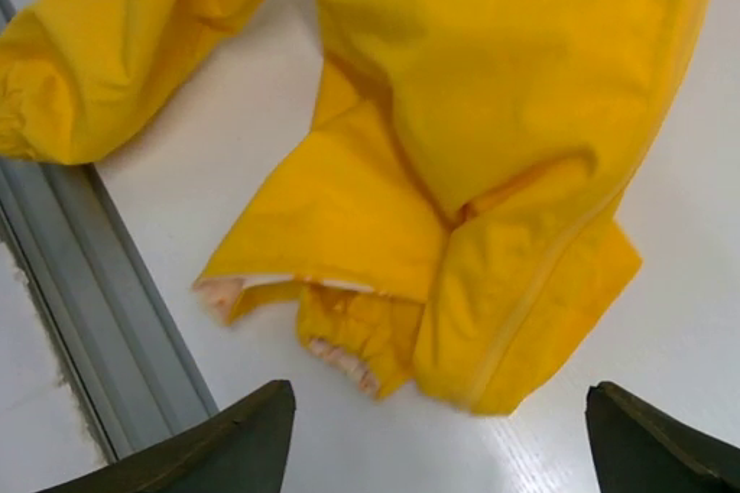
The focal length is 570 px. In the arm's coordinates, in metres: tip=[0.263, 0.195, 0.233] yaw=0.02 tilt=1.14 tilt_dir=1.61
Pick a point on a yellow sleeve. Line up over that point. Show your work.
Yellow sleeve: at (84, 65)
Where the gripper would land: (455, 443)
Gap right in the picture ≈ -0.257 m
Gap up in the picture ≈ 0.256 m
Picture right, in the arm's axes = (cos(yaw), sin(yaw)) = (cos(0.02), sin(0.02)) = (1.000, 0.020)
Picture up, in the arm's axes = (-sin(yaw), cos(yaw)) = (-0.020, 1.000)
Move = gap right × picture right + gap up × picture up = -0.257 × (1.000, 0.020) + 0.256 × (-0.020, 1.000) = (-0.262, 0.251) m
Goal = tip + move = (0.263, 0.195) + (-0.262, 0.251) = (0.001, 0.446) m
Length of the move = √((-0.262)² + 0.251²) = 0.363 m
Lined up before the move (within 0.02 m)? 0.363 ≥ 0.02, so no
